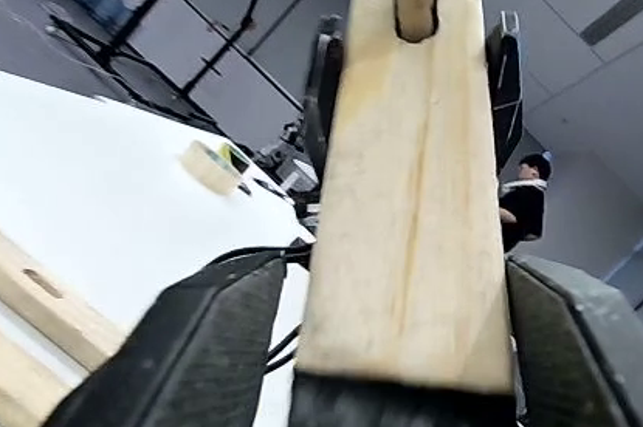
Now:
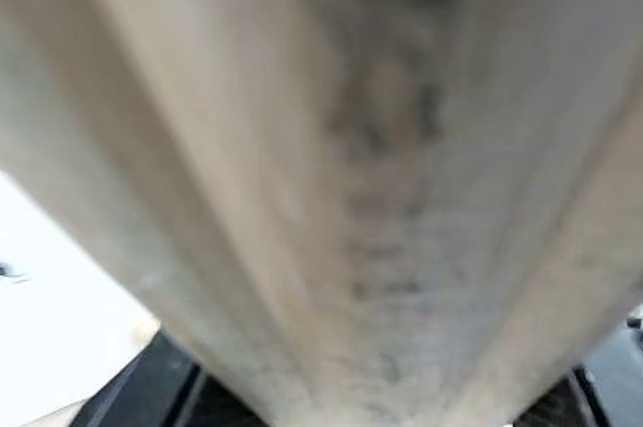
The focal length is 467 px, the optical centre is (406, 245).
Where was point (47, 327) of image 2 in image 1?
out of view
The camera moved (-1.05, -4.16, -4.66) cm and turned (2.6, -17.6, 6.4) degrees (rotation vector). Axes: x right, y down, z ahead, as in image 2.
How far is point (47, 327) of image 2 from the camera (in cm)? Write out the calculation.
Match in image 1: out of view, so can't triangulate
Depth ≈ 35.7 cm
